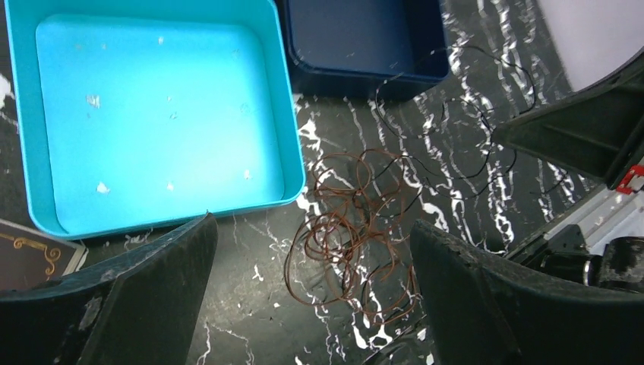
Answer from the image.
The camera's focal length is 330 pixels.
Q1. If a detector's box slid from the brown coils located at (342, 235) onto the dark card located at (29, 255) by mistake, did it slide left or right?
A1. left

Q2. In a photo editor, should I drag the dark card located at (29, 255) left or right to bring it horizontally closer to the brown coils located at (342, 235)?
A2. right

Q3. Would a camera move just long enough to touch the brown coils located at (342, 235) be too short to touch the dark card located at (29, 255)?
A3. no

